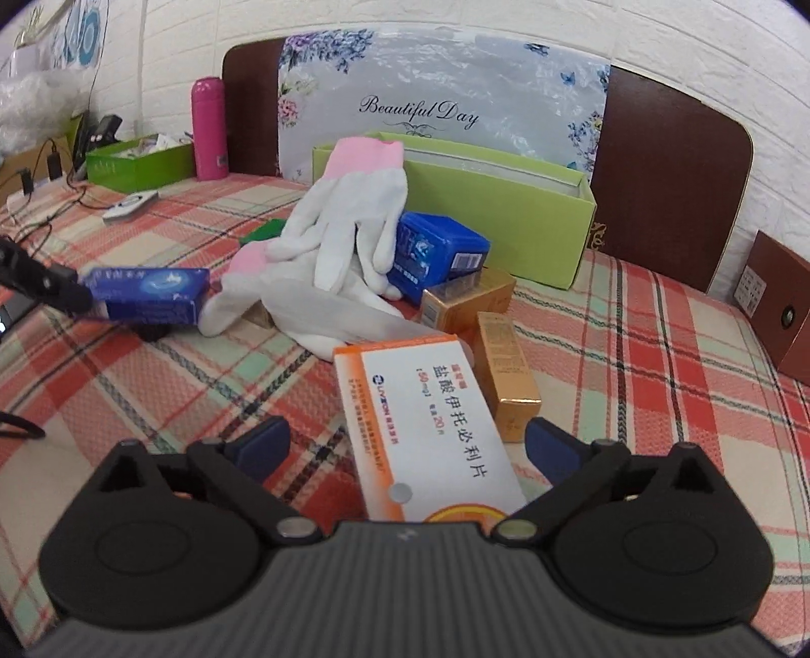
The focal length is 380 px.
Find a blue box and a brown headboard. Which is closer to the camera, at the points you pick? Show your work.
Blue box: pixel (436, 253), depth ≈ 25.5 cm
Brown headboard: pixel (669, 177), depth ≈ 35.2 cm
Compare the depths: 25.5 < 35.2
Closer to the camera: blue box
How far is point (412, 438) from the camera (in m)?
0.14
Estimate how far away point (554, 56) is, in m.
0.34
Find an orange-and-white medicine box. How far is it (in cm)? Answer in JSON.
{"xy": [436, 420], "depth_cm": 14.1}
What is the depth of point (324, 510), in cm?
15.0
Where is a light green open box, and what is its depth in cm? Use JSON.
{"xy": [507, 223], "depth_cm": 31.6}
